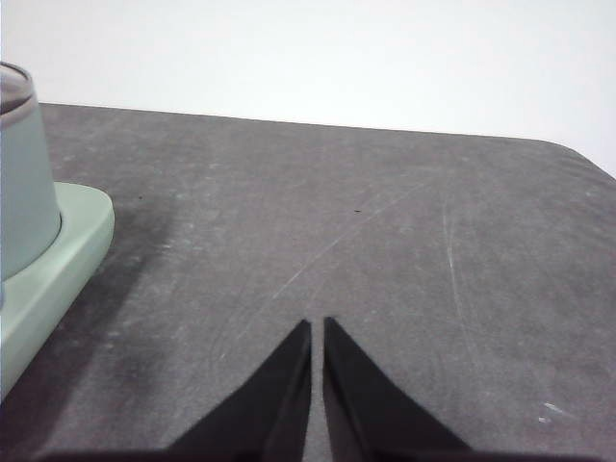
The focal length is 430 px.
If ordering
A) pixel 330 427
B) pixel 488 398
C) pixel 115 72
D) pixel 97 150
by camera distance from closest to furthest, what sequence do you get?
pixel 330 427 < pixel 488 398 < pixel 97 150 < pixel 115 72

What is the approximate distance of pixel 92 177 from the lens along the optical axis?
1.583 feet

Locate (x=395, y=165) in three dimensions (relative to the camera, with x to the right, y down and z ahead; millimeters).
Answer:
(109, -89, 595)

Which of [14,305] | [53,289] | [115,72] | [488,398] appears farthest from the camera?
[115,72]

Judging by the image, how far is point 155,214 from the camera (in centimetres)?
42.6

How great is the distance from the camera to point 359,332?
311 millimetres

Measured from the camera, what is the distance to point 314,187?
20.11 inches

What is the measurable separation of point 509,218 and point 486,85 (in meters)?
0.28

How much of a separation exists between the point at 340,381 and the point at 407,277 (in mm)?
296

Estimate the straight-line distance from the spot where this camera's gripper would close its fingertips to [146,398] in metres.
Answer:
0.17

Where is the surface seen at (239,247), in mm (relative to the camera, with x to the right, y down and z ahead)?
(-69, 16, 389)

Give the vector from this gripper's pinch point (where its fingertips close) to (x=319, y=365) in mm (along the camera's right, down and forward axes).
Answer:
(1, 59, 159)

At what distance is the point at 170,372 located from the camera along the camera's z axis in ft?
0.88

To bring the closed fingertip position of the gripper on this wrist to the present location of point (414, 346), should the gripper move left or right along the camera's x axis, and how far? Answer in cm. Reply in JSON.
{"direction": "right", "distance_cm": 6.8}

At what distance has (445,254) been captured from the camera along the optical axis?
1.345ft

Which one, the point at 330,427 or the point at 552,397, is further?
the point at 552,397

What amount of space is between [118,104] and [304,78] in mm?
303

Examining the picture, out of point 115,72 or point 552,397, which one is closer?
point 552,397

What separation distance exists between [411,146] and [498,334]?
399mm

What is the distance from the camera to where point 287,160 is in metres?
0.57

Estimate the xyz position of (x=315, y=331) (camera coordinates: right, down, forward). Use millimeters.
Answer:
(0, 72, 308)

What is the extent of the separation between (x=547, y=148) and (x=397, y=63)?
0.28 m

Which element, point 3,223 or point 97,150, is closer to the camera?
point 3,223

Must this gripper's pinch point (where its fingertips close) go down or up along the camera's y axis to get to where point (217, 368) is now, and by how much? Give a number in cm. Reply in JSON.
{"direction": "down", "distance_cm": 5.7}

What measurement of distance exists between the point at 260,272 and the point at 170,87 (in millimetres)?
458

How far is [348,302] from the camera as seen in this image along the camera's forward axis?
0.34 metres

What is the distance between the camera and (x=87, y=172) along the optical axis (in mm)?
491
